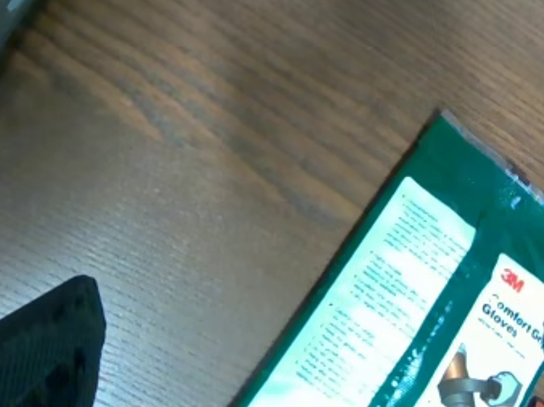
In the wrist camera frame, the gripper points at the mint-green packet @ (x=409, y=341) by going down.
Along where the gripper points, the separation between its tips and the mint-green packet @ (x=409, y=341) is 12.3 centimetres.
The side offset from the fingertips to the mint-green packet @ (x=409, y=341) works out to 4.1 centimetres to the right.
